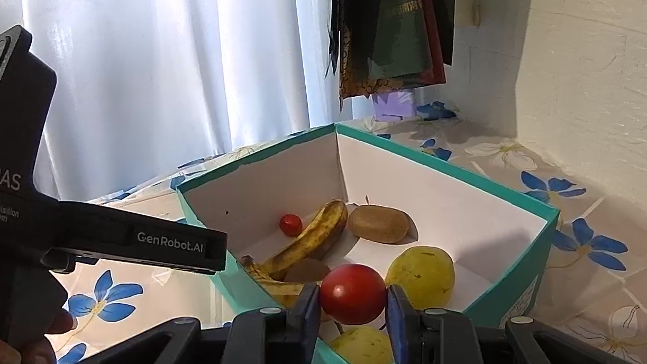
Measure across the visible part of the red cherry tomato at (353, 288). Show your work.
Actual size: about 2.2 cm
Edge pixels: (353, 264), (353, 324)
Size in the image = 324 - 264 = 60 px
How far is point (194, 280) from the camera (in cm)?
40.8
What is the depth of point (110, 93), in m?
0.569
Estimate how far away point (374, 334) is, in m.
0.262
